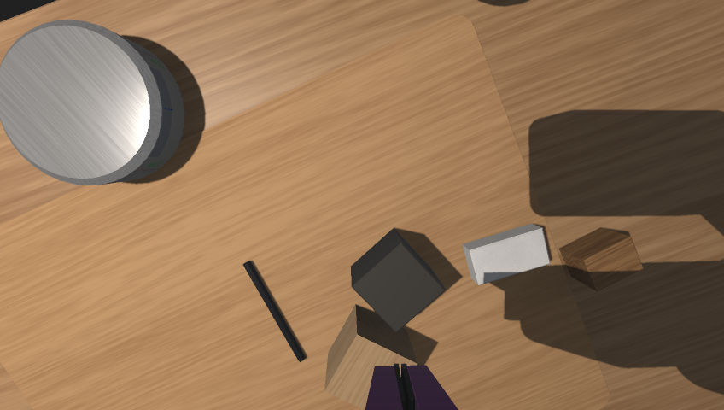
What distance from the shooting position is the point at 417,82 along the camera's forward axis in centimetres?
22.2

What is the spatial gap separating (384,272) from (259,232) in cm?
8.9

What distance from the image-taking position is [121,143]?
7.36 inches

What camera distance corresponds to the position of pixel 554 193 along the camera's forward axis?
0.237 meters

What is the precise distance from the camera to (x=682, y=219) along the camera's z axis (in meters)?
0.244

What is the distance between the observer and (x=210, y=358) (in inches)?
9.64

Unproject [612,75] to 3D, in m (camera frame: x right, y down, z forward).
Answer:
(0.161, -0.083, 0.227)

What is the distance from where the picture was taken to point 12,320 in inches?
9.27

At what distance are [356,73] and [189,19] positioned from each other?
104mm

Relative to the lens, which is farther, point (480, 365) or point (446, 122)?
point (480, 365)

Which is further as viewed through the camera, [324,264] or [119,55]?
[324,264]

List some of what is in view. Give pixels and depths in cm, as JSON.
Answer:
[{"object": "can", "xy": [89, 104], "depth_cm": 18.3}, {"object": "block", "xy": [394, 280], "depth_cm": 20.1}]

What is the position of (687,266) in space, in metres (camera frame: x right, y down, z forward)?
(0.230, 0.043, 0.249)

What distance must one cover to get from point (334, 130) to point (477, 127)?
0.303ft

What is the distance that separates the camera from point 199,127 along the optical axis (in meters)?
0.222

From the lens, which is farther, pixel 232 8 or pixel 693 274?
pixel 693 274

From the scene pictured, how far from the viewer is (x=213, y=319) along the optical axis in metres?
0.241

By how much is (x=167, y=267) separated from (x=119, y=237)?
3.6 centimetres
